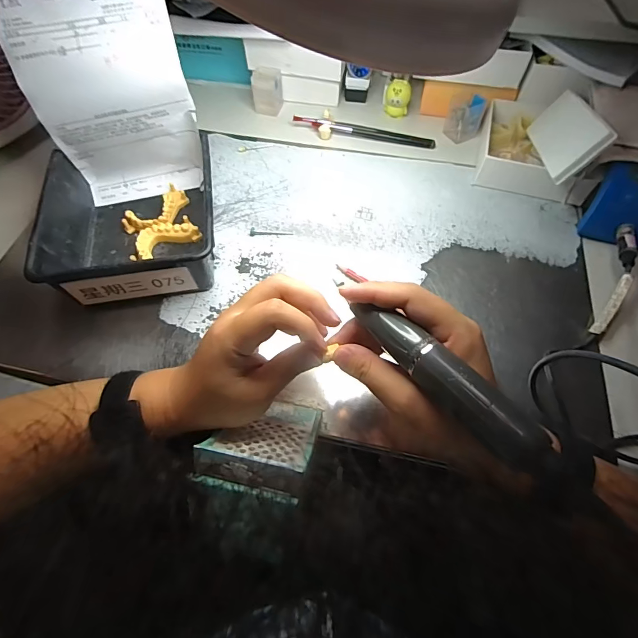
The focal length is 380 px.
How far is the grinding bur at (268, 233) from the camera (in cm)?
43.2
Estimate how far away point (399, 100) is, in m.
0.511
